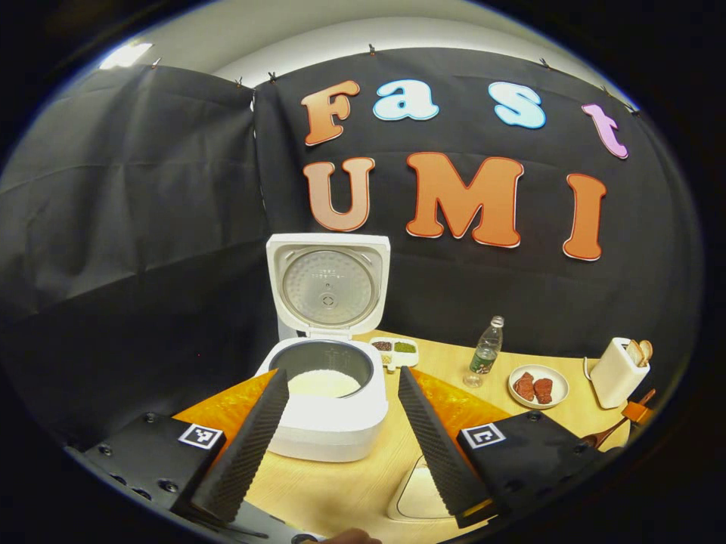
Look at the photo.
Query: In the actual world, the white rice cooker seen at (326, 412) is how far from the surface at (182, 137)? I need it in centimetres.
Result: Estimated: 102.2 centimetres.
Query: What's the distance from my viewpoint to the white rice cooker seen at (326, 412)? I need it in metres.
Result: 0.294 metres.
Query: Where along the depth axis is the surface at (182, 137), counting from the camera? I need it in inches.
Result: Estimated at 21.9 inches.
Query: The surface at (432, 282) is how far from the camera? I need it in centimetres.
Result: It's roughly 77.3 centimetres from the lens.
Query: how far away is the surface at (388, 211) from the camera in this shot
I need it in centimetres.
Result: The surface at (388, 211) sits about 77.7 centimetres away.
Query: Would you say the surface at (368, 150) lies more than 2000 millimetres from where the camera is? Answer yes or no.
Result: No
